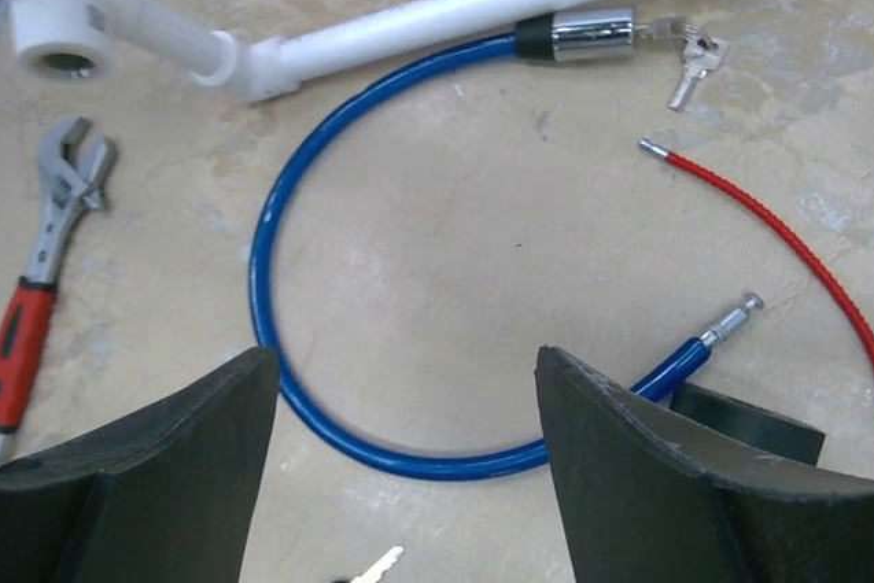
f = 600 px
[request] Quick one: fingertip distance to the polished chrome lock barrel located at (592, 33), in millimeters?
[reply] 227 millimetres
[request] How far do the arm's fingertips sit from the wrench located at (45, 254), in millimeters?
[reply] 388 millimetres
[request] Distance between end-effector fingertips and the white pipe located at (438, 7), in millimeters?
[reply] 244 millimetres
